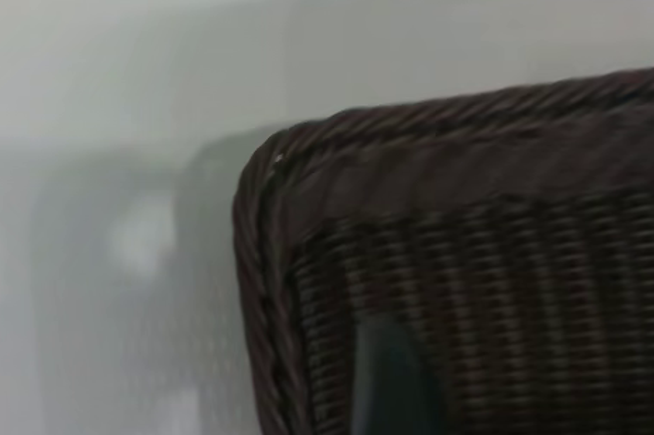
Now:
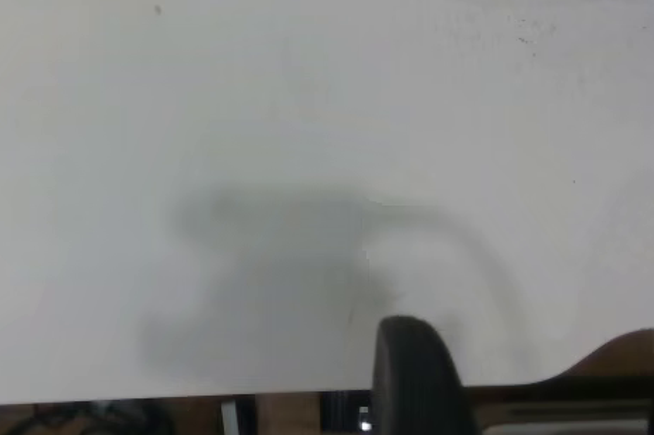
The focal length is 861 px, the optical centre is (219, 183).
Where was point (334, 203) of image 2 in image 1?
out of view
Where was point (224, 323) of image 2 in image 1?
out of view
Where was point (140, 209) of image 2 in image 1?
out of view
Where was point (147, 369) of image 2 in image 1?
out of view
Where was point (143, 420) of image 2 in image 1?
out of view
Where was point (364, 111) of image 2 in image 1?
out of view
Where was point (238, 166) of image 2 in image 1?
out of view
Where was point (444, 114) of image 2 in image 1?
out of view
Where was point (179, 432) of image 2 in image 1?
out of view
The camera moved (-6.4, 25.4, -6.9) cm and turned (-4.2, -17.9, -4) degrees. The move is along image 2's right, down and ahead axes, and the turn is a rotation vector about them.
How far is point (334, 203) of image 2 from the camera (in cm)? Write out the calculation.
Match in image 1: out of view, so can't triangulate
Depth by eye ~ 45.9 cm
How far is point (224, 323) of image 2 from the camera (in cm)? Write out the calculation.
Match in image 1: out of view, so can't triangulate
Depth by eye ~ 46.5 cm
